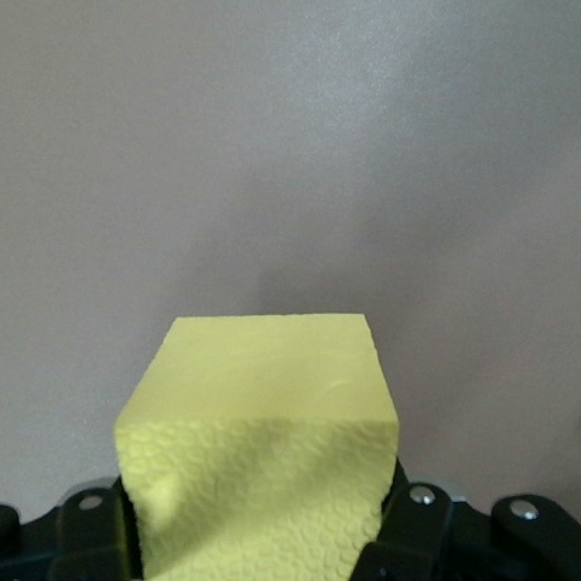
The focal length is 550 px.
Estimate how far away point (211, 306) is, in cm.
30.2
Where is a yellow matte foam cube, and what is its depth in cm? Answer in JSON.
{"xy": [256, 431], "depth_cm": 11.2}
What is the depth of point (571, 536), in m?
0.099
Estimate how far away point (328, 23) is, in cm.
27.8
